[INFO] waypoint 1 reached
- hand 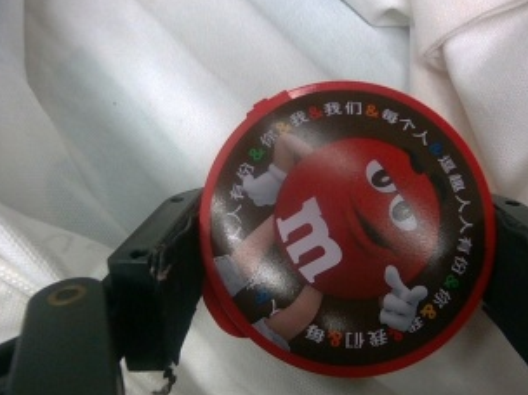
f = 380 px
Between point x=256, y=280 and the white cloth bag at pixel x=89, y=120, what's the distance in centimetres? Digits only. 12.9
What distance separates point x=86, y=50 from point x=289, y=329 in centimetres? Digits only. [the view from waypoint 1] 15.4
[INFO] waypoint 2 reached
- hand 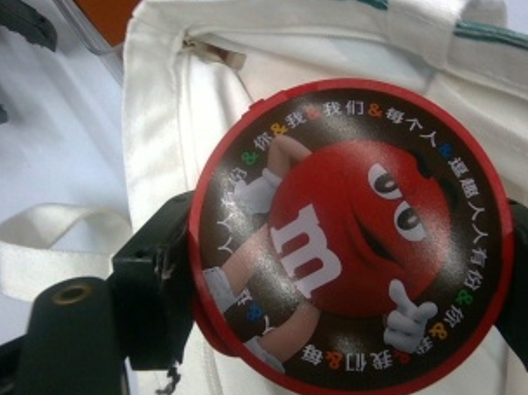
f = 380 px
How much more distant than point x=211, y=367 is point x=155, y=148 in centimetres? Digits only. 2.9
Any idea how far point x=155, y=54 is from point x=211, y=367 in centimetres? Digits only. 14.2
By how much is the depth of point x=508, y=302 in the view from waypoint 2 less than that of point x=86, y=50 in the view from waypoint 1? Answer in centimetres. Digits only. 9.3
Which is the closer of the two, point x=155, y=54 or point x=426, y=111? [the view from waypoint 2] point x=426, y=111
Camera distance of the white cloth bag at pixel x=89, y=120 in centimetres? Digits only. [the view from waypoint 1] 16.4
